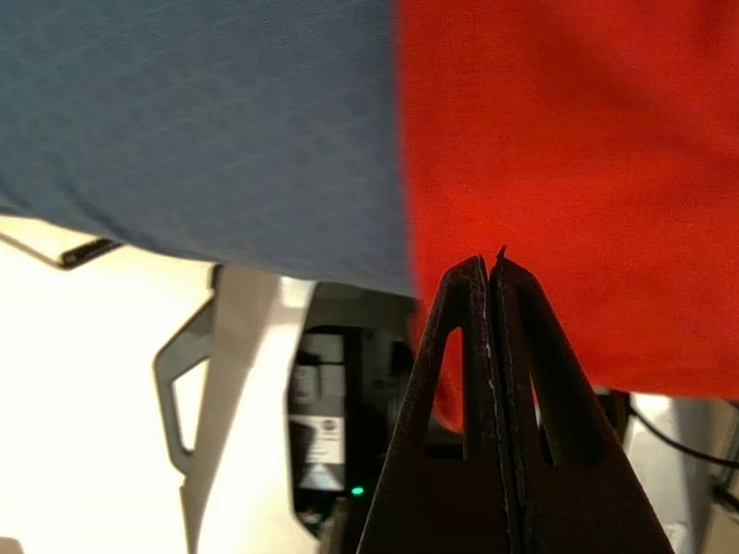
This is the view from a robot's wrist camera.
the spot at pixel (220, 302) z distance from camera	54.9 cm
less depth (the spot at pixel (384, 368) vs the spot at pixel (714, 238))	the spot at pixel (714, 238)
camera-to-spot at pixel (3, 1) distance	13.5 cm
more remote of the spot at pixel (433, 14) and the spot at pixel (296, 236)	the spot at pixel (296, 236)
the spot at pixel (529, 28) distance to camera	11.9 cm
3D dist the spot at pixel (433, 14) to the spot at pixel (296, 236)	7.1 cm
